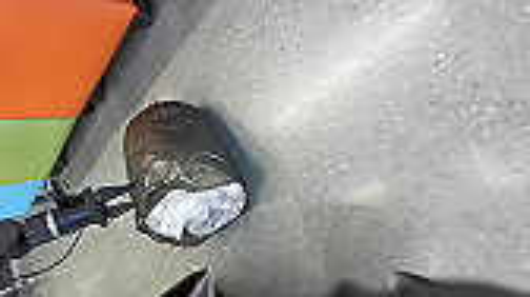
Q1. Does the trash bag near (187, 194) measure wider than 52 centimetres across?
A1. nope

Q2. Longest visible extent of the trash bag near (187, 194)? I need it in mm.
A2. approx. 365 millimetres

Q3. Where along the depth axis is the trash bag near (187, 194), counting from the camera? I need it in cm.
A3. approx. 59.7 centimetres

